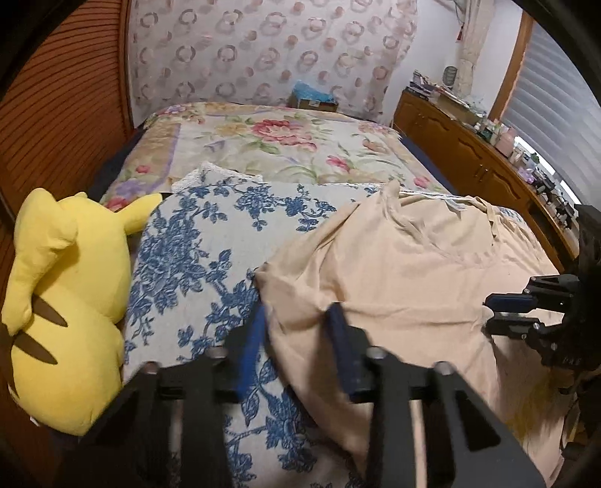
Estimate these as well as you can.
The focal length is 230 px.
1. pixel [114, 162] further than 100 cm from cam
no
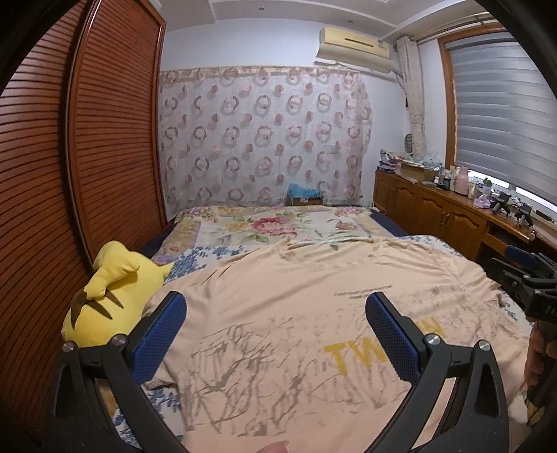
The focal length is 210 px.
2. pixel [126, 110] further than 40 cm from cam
yes
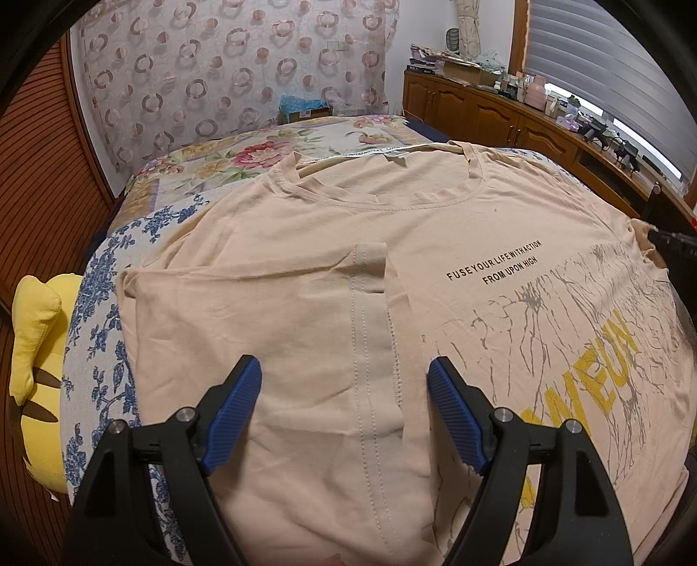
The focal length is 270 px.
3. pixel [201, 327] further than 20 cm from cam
no
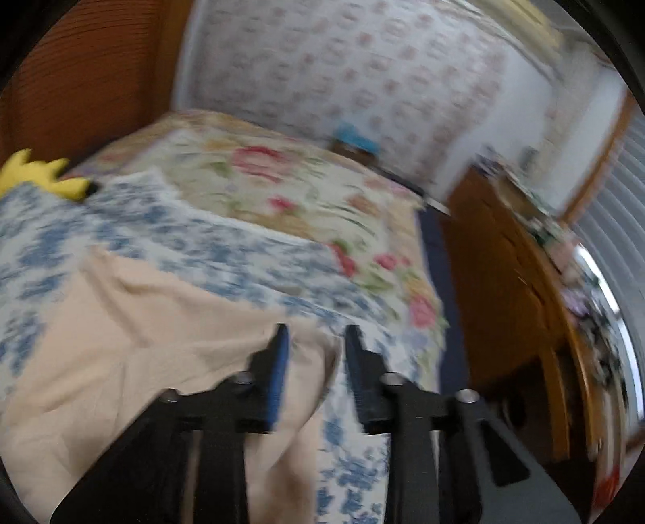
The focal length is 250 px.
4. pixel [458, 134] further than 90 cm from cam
yes
